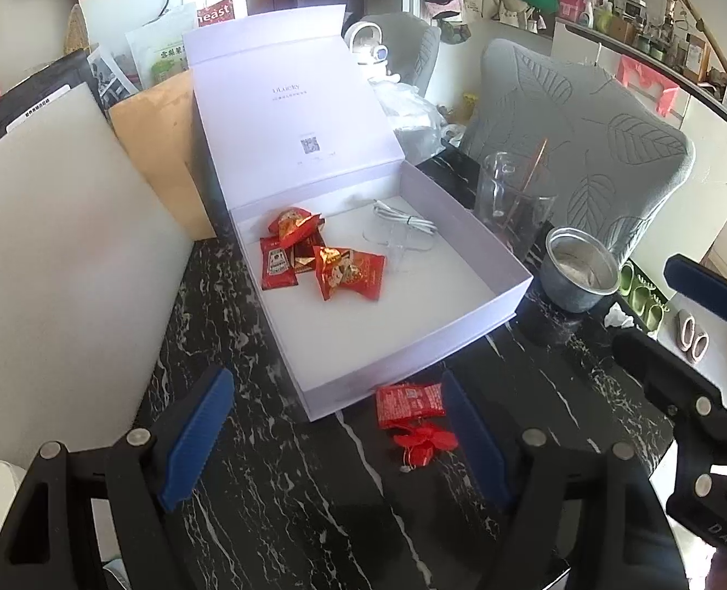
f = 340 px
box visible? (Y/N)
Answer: Y
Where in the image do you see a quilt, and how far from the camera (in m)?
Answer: not found
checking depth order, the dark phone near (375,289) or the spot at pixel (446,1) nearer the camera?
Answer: no dark phone in view
